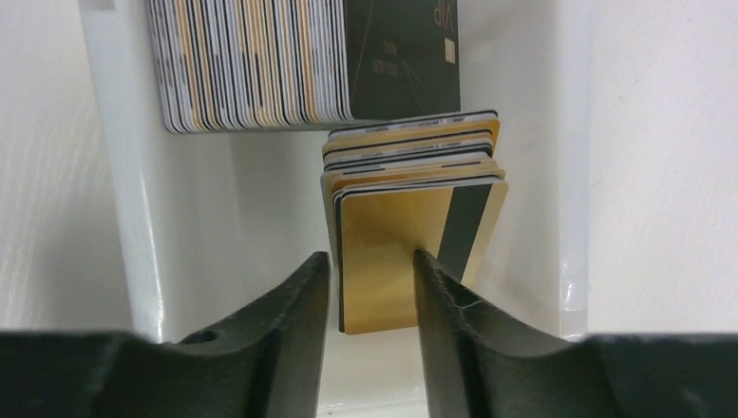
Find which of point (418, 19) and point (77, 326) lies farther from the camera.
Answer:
point (77, 326)
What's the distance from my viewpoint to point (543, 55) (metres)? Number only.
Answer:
0.180
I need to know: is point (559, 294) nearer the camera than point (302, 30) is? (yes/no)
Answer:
No.
